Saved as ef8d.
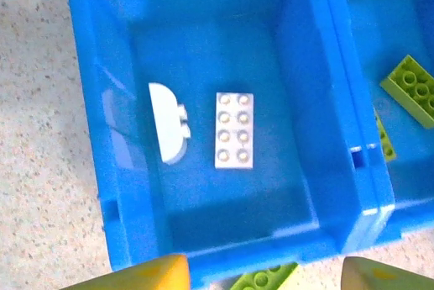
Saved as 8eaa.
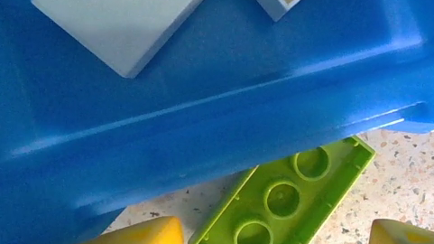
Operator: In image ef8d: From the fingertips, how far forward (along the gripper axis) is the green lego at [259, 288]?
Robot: Estimated 126 millimetres.
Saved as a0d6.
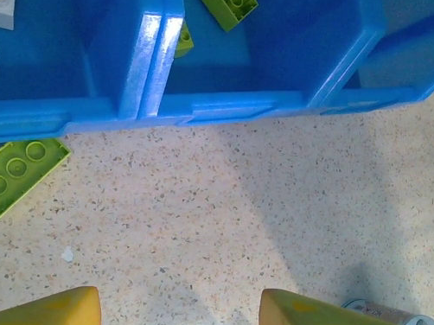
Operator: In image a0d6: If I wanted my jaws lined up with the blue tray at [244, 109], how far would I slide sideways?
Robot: Something like 46 millimetres right.
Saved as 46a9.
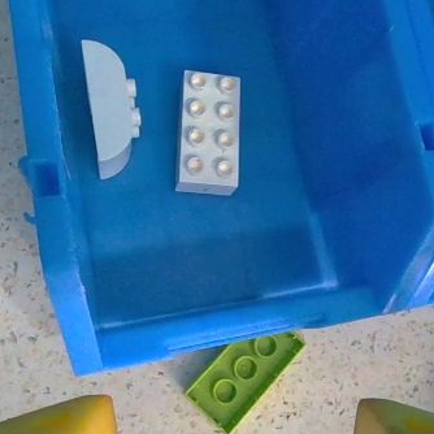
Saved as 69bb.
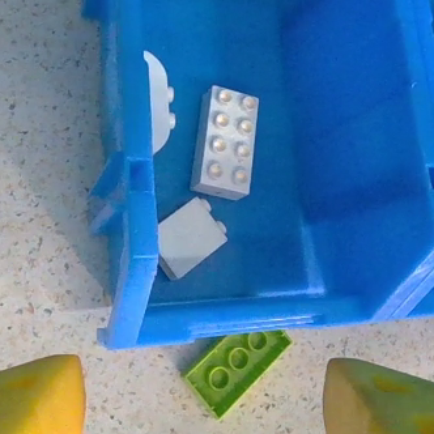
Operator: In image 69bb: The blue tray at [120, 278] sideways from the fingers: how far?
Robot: That's 32 millimetres left.
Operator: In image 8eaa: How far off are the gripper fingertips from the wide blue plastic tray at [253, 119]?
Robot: The gap is 36 millimetres.
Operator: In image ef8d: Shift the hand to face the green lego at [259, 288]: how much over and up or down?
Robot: Go 5 millimetres left and 154 millimetres down.
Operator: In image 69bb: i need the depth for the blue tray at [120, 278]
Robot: Its depth is about 199 millimetres.
